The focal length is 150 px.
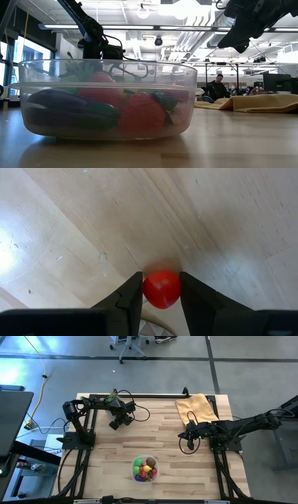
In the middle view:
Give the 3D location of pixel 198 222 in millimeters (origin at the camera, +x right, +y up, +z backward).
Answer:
(29, 19, -89)

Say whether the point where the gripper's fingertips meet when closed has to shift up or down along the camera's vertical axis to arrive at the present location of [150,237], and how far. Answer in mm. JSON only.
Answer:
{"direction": "up", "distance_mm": 29}

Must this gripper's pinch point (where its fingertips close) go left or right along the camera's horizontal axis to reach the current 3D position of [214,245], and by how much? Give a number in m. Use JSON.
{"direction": "right", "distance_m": 0.031}

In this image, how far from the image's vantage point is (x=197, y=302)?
0.246 ft

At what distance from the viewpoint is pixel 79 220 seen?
0.300 feet

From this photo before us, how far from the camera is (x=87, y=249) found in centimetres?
9.9

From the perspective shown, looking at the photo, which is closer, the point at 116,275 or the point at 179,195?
the point at 179,195

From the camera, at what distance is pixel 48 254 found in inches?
4.00

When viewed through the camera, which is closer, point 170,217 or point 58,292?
point 170,217

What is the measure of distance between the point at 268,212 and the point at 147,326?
4.35 inches

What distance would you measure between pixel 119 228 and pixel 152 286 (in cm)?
4.1

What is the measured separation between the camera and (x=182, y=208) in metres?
0.087

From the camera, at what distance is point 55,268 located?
0.106 metres

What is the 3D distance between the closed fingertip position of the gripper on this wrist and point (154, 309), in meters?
0.027

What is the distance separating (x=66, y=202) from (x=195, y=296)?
8.9 cm

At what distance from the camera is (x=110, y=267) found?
0.341ft

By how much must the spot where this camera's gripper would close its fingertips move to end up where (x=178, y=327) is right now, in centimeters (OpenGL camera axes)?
(1.3, -4.2, -1.4)

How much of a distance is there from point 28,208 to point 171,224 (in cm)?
8.6

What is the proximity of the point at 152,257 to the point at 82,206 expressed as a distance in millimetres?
53

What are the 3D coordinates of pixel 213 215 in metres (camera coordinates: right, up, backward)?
(0.037, 0.022, -0.087)

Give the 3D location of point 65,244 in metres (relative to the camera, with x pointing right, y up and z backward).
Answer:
(-0.055, 0.006, -0.098)

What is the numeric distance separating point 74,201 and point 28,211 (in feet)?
0.098

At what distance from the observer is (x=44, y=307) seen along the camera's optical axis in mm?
121

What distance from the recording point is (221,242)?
9.4 centimetres
